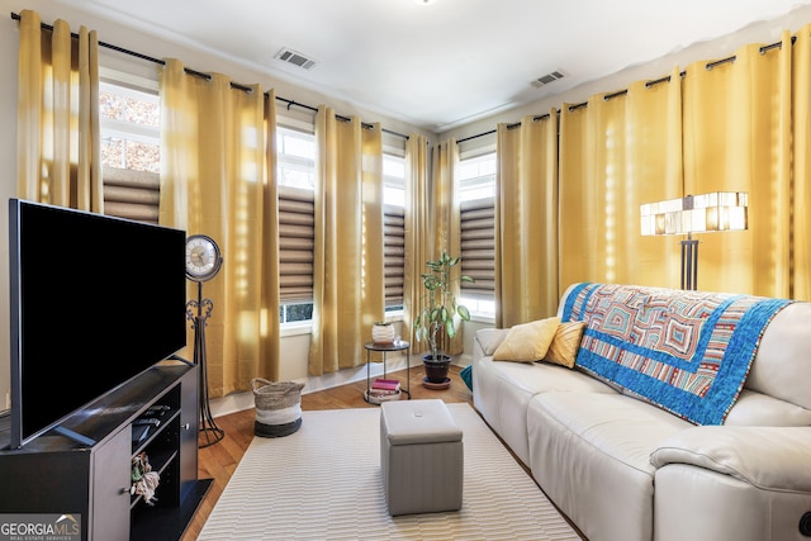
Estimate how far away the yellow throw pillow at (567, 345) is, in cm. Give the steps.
Edge pixels: (571, 321), (559, 366)
True size ≈ 32.7 cm
Size in the image = √((571 - 559)² + (366 - 321)²) = 47 px
Focal length ≈ 380 px
Depth = focal length × true size / size in the image = 380 × 32.7 / 47 = 264.4 cm
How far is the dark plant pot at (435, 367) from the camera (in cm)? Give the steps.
Edge pixels: (437, 353), (437, 383)
True size ≈ 29.2 cm
Size in the image = 383 - 353 = 30 px
Depth = focal length × true size / size in the image = 380 × 29.2 / 30 = 369.9 cm
